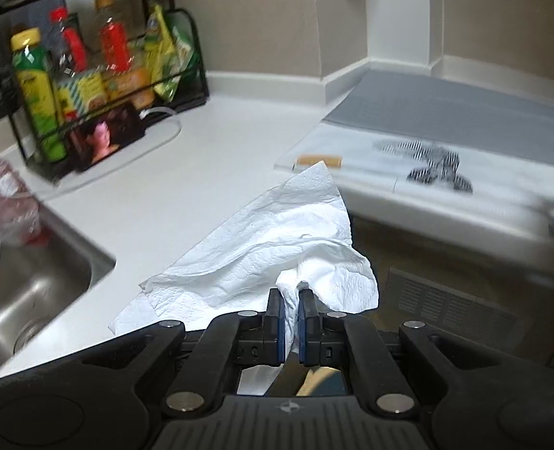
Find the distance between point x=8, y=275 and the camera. approx. 515 millimetres
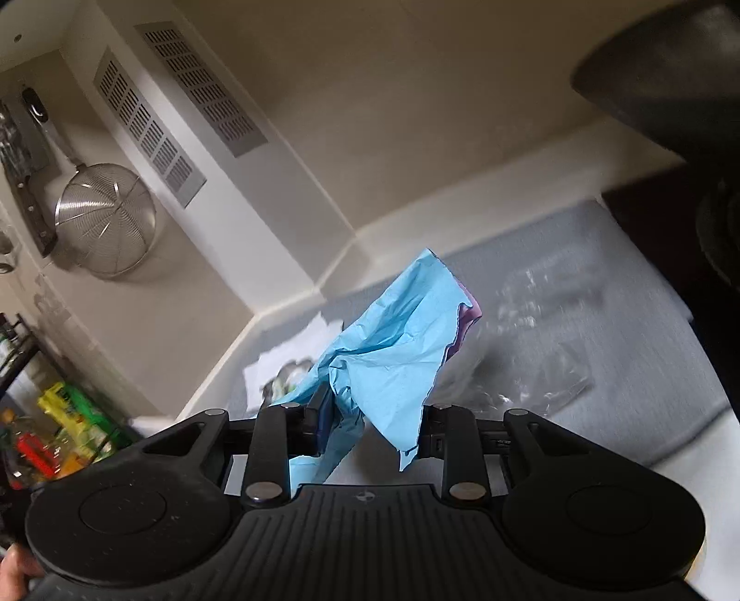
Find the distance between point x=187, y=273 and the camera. approx. 463 millimetres
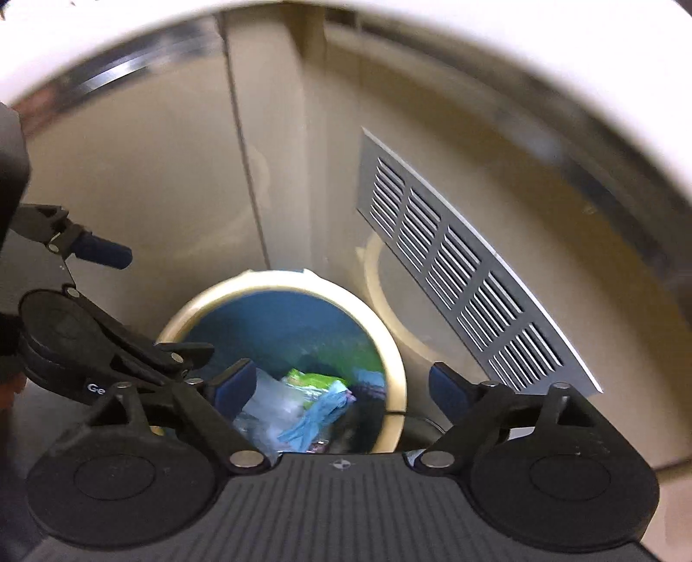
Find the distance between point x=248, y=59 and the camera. approx. 219 millimetres
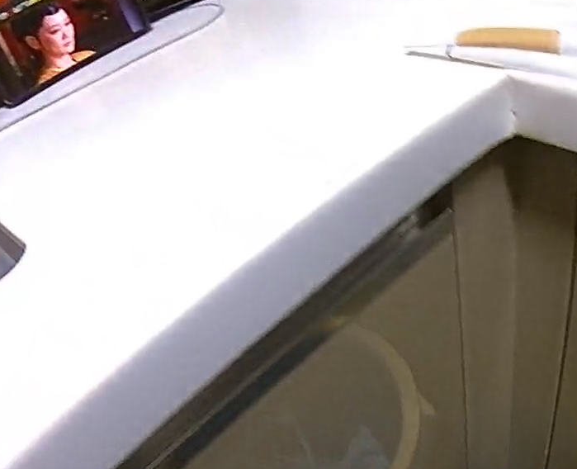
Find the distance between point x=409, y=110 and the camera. approx. 301 millimetres
